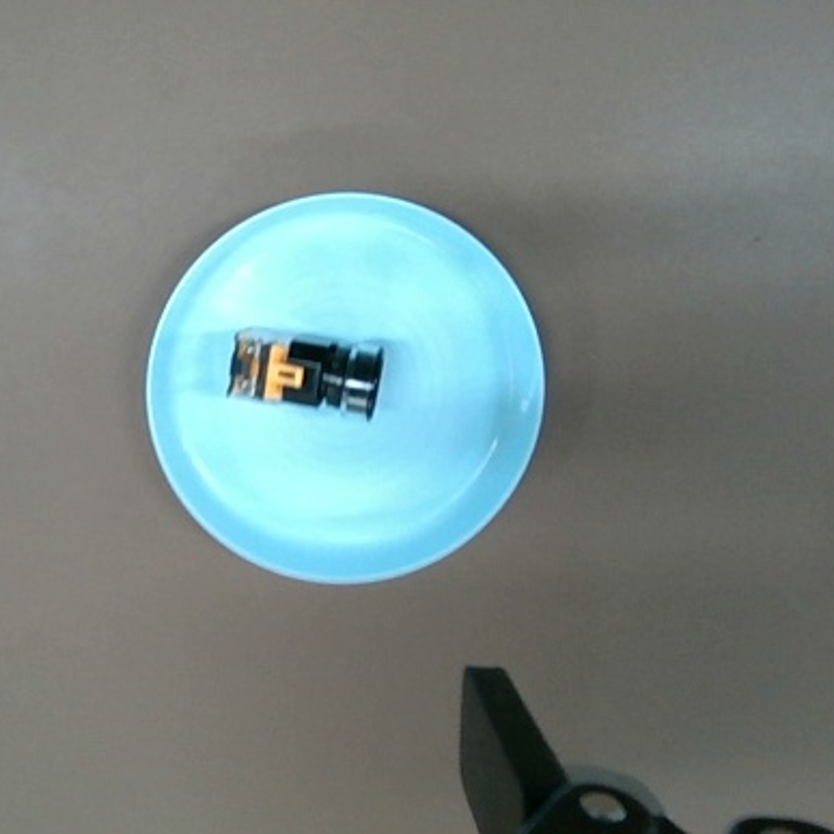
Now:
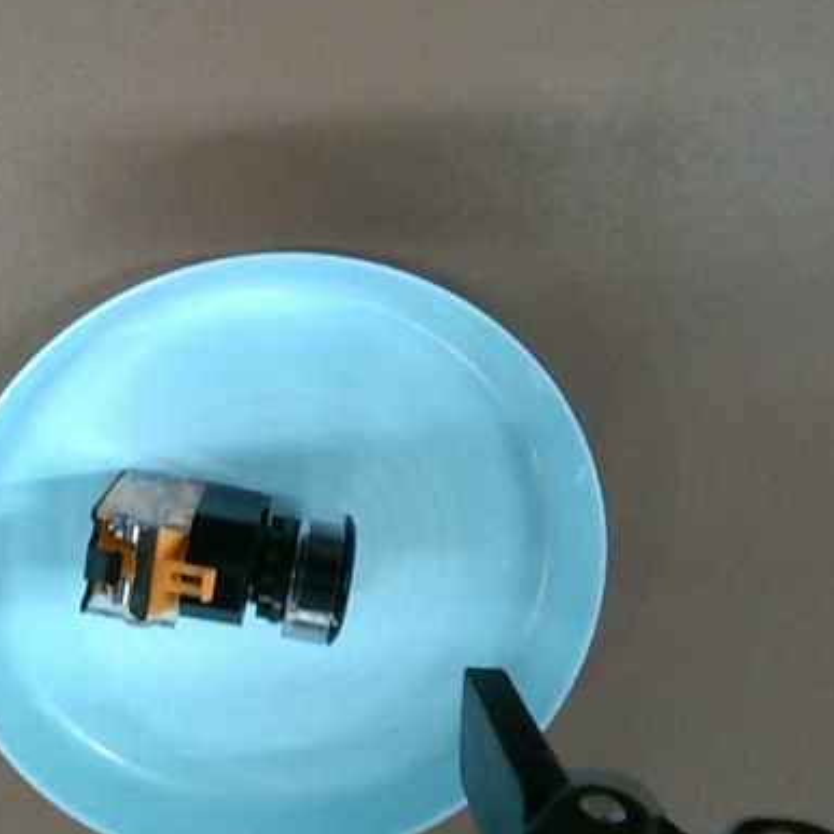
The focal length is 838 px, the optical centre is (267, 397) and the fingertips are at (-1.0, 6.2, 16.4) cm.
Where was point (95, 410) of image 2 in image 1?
[237, 290]
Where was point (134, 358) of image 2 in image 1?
[260, 259]
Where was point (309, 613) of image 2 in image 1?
[355, 399]
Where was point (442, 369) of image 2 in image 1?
[442, 268]
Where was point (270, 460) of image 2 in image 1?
[337, 321]
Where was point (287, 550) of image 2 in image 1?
[343, 362]
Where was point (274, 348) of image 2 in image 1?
[340, 252]
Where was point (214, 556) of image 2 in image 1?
[302, 360]
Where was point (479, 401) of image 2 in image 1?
[466, 289]
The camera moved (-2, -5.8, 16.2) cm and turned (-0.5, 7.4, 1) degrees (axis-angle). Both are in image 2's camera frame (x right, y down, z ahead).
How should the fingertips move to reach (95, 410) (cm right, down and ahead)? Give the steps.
Match in image 1: (237, 290)
Lens distortion: small
With the camera's turn undone = (237, 290) rotated by (0.5, -7.4, -1) degrees = (125, 283)
Disparity in y = 283 - 410 = -127 px
Pixels from centre = 283 - 397 = -114 px
Depth = (focal length * move down - pixels from centre * move ahead) / disparity = (838 * (-5.8) - (-114) * 16.2) / (-127) = (-4860.4 - (-1846.8)) / (-127) = -3013.6 / (-127) = 23.7 cm
Right of the camera = (x - centre x) * depth / focal length = (95 - 267) * 23.7 / 838 = -4.9 cm
Down from the camera = (y - centre y) * depth / focal length = (410 - 397) * 23.7 / 838 = 0.4 cm
From the fingertips = (right, down, depth) - fingertips = (-4.9, 0.4, 23.7) - (-1.0, 6.2, 16.4) = (-3.9, -5.8, 7.3) cm
Between the fingers? no
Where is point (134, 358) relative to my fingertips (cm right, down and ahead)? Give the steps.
Match in image 1: (260, 259)
Lens distortion: small
With the camera's turn undone = (260, 259) rotated by (0.5, -7.4, -1) degrees = (148, 251)
Disparity in y = 251 - 358 = -107 px
Pixels from centre = 251 - 397 = -146 px
Depth = (focal length * move down - pixels from centre * move ahead) / disparity = (838 * (-5.8) - (-146) * 16.2) / (-107) = (-4860.4 - (-2365.2)) / (-107) = -2495.2 / (-107) = 23.3 cm
Right of the camera = (x - centre x) * depth / focal length = (134 - 267) * 23.3 / 838 = -3.7 cm
Down from the camera = (y - centre y) * depth / focal length = (358 - 397) * 23.3 / 838 = -1.1 cm
From the fingertips = (right, down, depth) - fingertips = (-3.7, -1.1, 23.3) - (-1.0, 6.2, 16.4) = (-2.7, -7.3, 6.9) cm
Between the fingers? no
